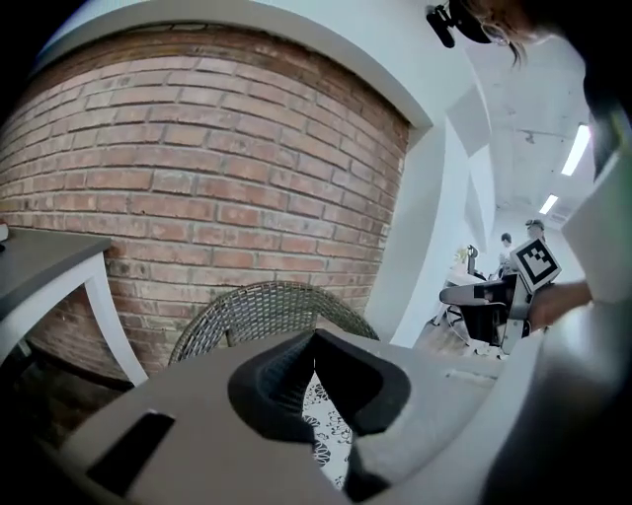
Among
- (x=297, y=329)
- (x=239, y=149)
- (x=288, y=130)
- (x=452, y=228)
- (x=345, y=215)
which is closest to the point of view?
(x=239, y=149)

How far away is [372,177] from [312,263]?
40.7cm

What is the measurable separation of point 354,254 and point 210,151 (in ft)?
1.892

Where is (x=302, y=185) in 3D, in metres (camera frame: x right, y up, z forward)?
(-0.039, 0.201, 0.416)

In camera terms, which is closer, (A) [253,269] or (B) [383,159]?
(A) [253,269]

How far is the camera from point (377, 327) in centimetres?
65.3

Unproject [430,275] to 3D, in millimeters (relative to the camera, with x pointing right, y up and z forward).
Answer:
(509, -99, 565)

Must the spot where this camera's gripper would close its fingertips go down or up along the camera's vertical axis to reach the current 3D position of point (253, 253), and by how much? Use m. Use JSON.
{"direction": "up", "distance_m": 0.052}

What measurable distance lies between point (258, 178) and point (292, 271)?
30.1 centimetres

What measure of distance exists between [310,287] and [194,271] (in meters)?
0.347

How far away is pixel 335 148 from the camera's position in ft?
1.387

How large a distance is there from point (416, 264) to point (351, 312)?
0.330 m

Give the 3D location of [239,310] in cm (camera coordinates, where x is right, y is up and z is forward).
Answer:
(-19.1, -14.2, 33.6)

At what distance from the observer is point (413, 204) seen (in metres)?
0.553

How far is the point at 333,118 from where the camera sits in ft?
1.265

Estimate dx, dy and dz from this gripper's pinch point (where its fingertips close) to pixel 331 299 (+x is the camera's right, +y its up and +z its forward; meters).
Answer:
(0.043, -0.097, 0.362)

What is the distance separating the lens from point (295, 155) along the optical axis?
37.9 cm

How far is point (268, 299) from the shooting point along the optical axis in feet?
1.310

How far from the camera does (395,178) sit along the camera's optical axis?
579 millimetres

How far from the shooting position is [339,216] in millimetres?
503

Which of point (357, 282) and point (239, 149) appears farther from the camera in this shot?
point (357, 282)

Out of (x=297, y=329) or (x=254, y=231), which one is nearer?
(x=254, y=231)

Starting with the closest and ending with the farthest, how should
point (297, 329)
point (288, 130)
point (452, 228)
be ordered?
point (288, 130) → point (297, 329) → point (452, 228)

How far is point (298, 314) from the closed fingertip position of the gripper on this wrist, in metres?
0.364

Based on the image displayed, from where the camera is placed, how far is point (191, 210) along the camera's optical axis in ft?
0.993

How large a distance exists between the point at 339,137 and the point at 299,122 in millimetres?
140

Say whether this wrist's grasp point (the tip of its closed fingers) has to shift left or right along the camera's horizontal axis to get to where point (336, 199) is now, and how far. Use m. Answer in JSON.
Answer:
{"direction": "right", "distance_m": 0.061}
